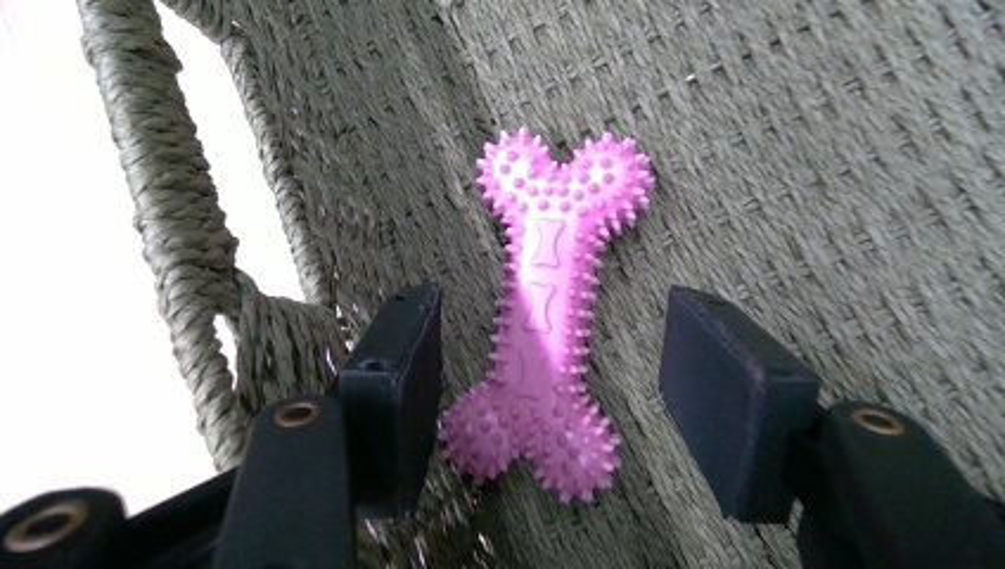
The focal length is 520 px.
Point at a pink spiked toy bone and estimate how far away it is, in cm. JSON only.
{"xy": [525, 413], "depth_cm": 16.0}
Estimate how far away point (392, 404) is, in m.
0.071
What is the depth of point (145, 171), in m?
0.089
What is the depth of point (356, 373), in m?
0.071
